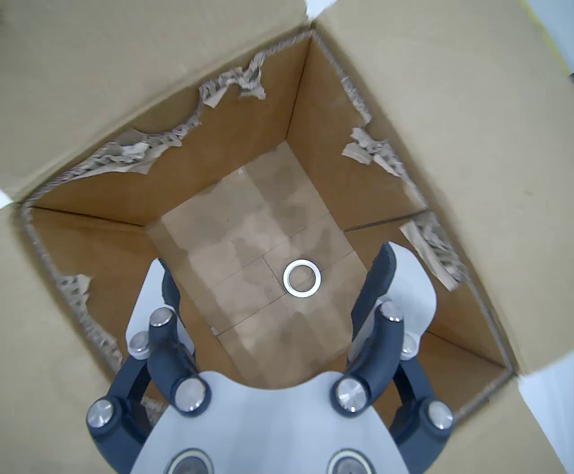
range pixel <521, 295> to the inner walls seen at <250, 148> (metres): 0.26
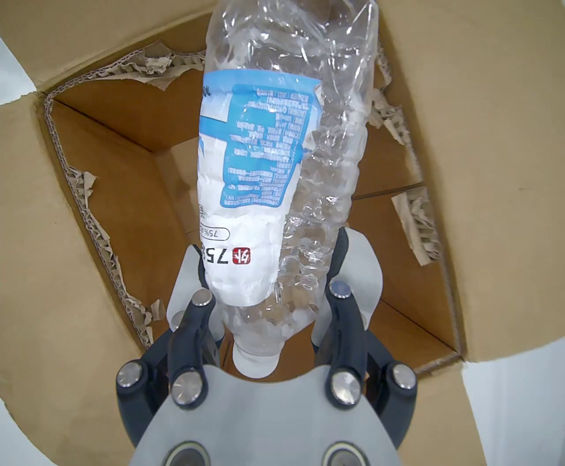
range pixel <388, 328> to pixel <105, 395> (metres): 0.25
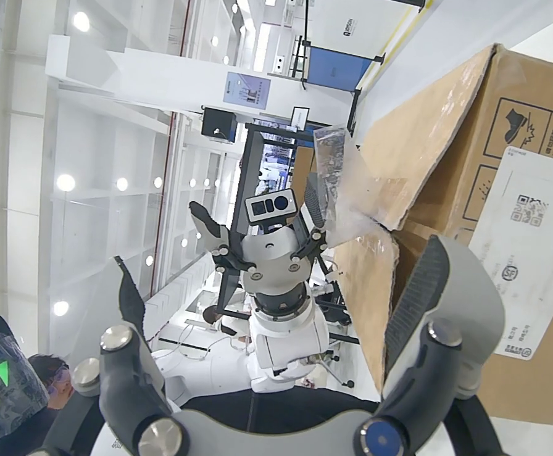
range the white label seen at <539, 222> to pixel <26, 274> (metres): 5.19
